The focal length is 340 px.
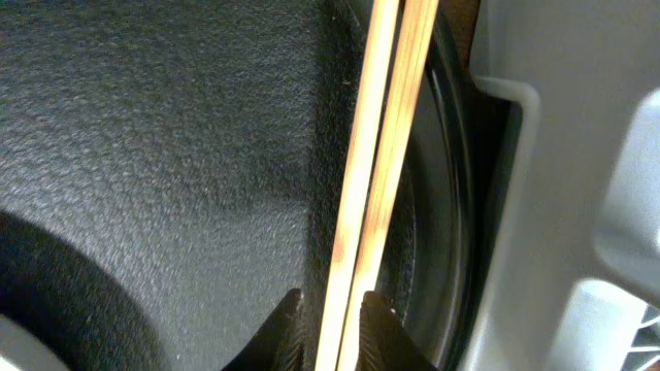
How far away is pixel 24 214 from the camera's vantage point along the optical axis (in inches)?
4.33

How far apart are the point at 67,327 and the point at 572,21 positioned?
0.186 m

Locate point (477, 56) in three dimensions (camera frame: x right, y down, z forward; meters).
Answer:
(0.049, -0.042, 0.109)

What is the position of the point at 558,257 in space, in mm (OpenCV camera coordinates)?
(57, 18, 82)

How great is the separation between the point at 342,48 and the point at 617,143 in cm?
7.7

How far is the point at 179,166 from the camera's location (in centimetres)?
11.3

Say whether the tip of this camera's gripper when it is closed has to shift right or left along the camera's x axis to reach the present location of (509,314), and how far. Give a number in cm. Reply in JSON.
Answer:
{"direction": "right", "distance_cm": 5.3}

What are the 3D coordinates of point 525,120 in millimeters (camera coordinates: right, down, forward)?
(55, -18, 92)

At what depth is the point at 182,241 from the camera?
0.121m

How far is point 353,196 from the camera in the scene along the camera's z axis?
4.15 inches

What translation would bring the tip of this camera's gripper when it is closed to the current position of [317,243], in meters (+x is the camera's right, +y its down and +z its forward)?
(-0.004, -0.012, 0.034)

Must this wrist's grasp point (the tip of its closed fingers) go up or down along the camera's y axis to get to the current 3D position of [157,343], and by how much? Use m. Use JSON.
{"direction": "down", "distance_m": 0.028}

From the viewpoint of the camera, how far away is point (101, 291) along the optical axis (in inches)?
4.79

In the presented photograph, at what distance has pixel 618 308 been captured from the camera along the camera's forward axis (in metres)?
0.074

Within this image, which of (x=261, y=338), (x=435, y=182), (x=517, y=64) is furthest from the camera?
(x=435, y=182)

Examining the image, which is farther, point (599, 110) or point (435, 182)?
point (435, 182)

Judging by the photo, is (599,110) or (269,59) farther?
(269,59)

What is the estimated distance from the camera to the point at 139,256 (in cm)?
12.0

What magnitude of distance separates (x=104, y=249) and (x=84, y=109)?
4.9 cm

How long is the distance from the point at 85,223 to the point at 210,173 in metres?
0.046

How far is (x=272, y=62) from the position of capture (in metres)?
0.107

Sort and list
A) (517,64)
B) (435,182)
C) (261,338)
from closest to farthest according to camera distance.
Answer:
(261,338)
(517,64)
(435,182)

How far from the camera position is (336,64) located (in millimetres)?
110

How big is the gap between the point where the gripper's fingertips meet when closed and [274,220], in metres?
0.041

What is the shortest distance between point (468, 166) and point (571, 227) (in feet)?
0.129

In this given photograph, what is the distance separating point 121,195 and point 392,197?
9.1cm

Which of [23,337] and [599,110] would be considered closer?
[599,110]
